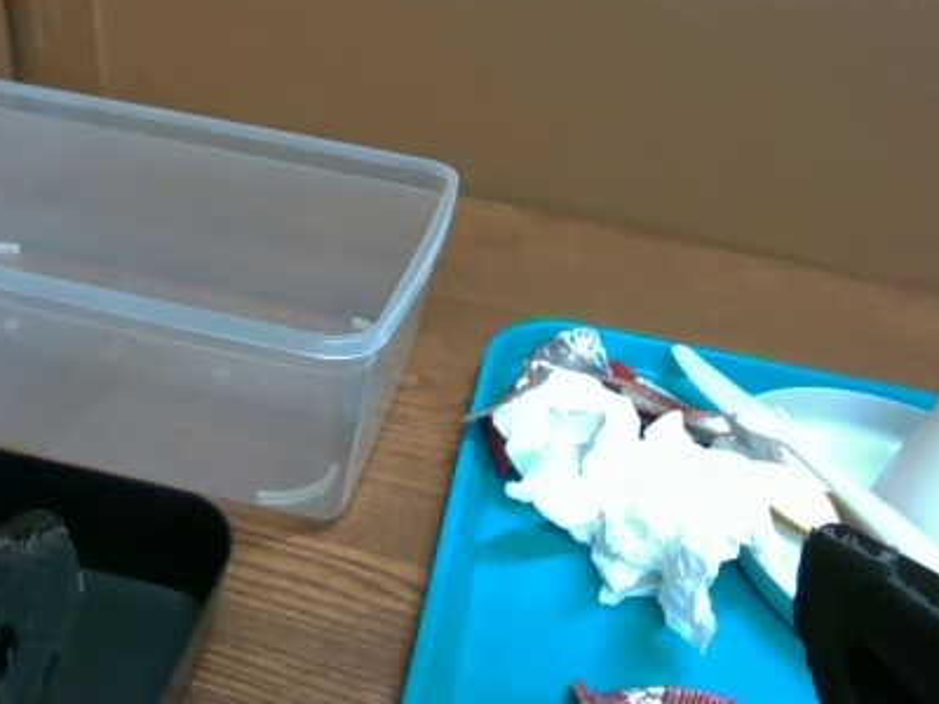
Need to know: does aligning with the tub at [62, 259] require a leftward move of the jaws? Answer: yes
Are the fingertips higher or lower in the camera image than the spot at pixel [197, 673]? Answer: higher
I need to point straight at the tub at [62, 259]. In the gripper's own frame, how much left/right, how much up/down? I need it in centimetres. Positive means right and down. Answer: -23.4, 12.2
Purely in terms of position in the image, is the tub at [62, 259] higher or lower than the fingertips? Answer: higher
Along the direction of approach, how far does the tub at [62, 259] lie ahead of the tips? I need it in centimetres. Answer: 35.9
